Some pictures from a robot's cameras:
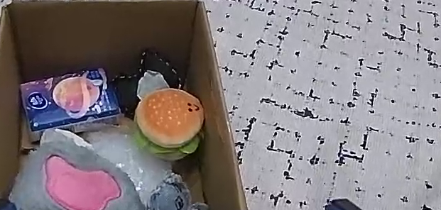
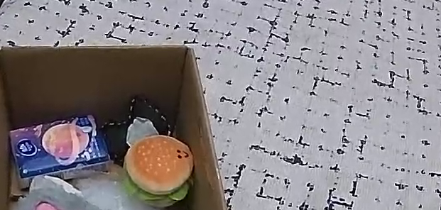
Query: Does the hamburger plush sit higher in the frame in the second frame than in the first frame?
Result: no
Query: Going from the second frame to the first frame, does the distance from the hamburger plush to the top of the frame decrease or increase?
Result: decrease
